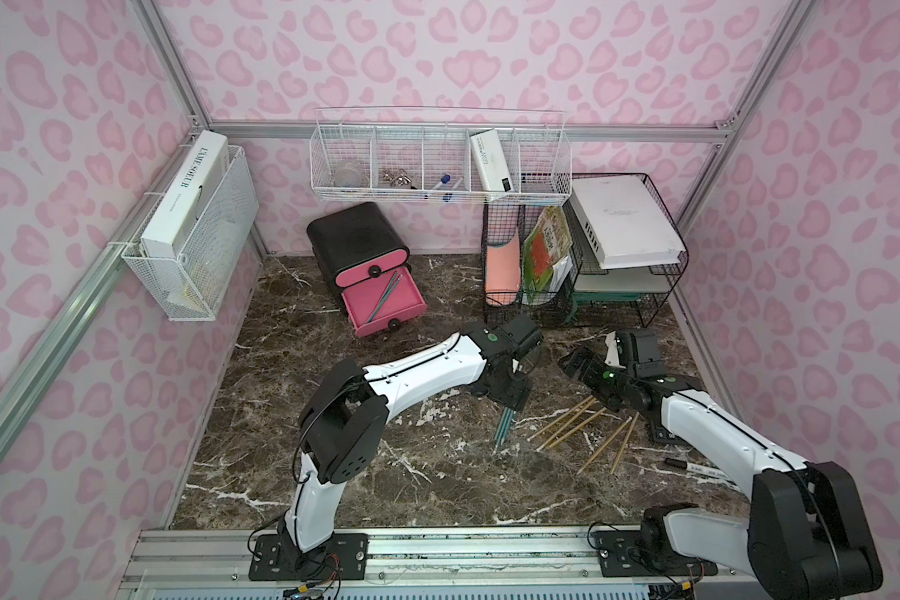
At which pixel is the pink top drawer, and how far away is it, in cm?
(397, 258), 100.3 cm
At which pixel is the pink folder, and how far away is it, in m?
(503, 267), 1.160 m
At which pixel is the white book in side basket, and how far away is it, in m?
(167, 233), 0.668 m
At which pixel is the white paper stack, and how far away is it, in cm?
(622, 220), 95.1 cm
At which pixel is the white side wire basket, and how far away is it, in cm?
(194, 286), 74.1 cm
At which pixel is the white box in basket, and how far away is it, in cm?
(489, 152), 92.7 cm
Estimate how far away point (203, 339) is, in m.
0.99
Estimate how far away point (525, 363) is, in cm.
100.3
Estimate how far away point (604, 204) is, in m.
0.99
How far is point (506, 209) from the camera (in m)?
1.16
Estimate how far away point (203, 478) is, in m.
0.84
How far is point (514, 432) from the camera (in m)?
0.90
